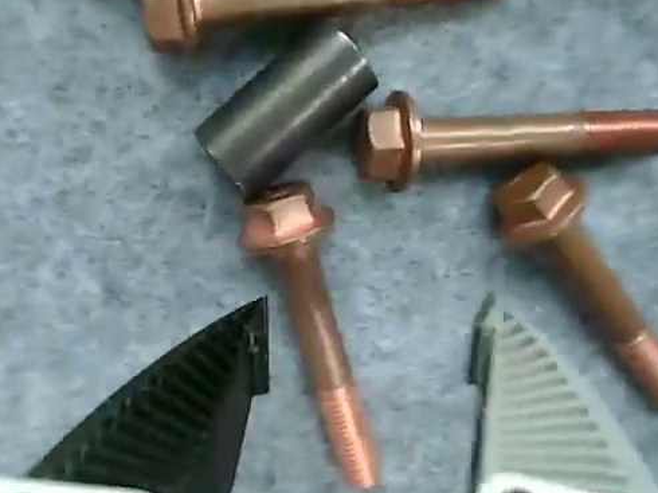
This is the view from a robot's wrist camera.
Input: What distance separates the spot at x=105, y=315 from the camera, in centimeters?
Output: about 12.7 cm
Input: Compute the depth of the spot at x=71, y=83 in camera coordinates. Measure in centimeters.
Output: about 11.4 cm
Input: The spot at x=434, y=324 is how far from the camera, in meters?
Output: about 0.142 m
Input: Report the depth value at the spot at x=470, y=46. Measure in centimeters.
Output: about 12.7 cm
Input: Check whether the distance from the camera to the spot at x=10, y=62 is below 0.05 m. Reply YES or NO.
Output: NO
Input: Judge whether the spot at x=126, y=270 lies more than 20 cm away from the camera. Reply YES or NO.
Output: NO
